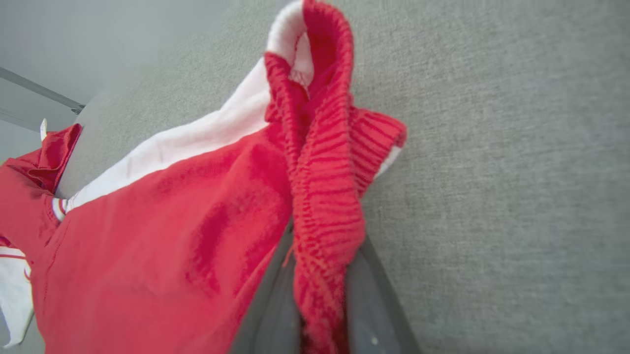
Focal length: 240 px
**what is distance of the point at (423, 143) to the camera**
Roughly 10.6 centimeters.

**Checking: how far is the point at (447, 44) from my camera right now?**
Around 11.6 centimeters.

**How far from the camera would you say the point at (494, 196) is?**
Around 8.8 centimeters.

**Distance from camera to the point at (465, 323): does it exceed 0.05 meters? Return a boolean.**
True

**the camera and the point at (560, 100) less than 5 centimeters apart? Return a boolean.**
False

